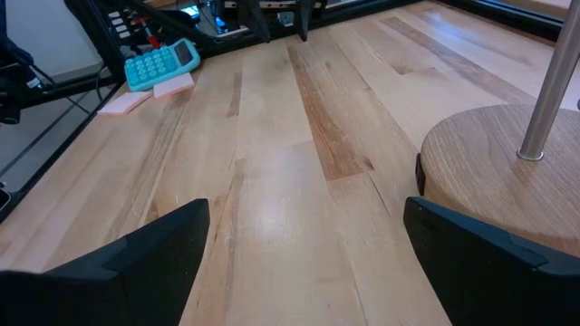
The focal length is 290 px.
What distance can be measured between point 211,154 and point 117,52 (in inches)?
19.72

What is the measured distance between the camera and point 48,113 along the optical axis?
75.9 cm

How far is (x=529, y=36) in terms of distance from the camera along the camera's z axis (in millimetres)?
420

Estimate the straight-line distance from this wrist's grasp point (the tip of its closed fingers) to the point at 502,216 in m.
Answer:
0.131

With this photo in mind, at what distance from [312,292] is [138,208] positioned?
0.217m

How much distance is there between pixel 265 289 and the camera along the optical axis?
0.696ft

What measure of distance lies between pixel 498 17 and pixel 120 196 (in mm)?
635

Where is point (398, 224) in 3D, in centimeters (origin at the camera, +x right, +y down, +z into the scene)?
(8.6, 4.8, 22.9)

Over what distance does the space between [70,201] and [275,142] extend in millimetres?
262

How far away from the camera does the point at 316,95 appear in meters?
0.424

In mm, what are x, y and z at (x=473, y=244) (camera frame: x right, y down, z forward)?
(46, 21, 73)

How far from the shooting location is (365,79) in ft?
1.405

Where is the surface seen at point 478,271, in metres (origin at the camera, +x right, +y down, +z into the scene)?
(0.047, 0.027, 0.072)

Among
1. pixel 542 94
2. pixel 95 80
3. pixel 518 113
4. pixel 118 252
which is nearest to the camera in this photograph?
pixel 118 252

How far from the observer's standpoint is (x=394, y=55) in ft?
1.544

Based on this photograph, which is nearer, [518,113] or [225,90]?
[518,113]

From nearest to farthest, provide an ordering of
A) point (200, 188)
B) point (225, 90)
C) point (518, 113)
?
point (518, 113) → point (200, 188) → point (225, 90)

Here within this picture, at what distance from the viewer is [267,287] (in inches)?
8.38

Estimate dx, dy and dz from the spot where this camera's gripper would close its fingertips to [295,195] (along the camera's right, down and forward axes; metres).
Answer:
(-0.003, 0.013, 0.170)

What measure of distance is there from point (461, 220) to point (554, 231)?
0.397ft

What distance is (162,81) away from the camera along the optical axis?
0.623 m

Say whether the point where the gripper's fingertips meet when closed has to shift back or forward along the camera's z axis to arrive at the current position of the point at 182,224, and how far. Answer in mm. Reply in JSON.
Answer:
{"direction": "back", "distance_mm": 25}

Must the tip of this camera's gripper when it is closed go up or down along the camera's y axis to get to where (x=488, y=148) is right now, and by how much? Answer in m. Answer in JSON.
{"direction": "up", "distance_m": 0.028}

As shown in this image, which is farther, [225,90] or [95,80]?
[95,80]

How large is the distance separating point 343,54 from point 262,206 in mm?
357

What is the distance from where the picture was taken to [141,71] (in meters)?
0.633

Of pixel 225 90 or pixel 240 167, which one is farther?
pixel 225 90
